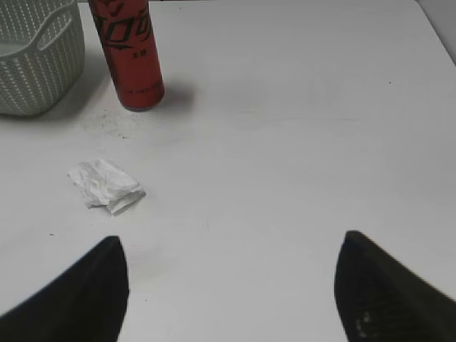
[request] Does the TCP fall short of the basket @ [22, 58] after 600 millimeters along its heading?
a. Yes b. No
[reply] b. No
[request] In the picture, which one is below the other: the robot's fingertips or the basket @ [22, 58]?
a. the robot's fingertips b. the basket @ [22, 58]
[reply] a. the robot's fingertips
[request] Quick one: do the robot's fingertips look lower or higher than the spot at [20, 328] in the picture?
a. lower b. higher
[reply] b. higher
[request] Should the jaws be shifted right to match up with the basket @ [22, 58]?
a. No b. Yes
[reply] a. No
